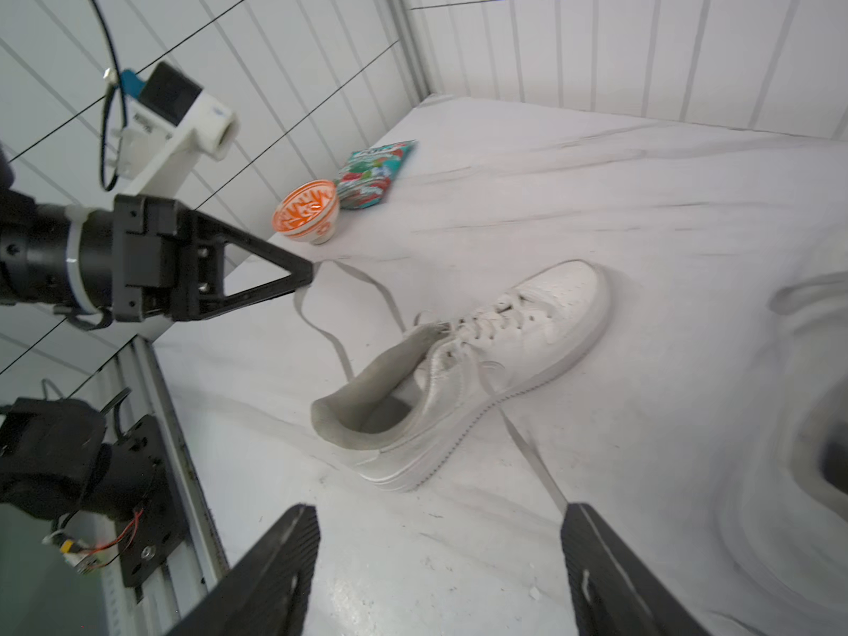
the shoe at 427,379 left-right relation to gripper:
Left.
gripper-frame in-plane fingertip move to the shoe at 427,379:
Left: 1.1cm; down: 6.8cm.
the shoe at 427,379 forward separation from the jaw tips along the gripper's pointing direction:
15.6cm.
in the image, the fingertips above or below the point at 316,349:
Below.
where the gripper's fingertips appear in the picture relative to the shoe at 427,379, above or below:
Below.
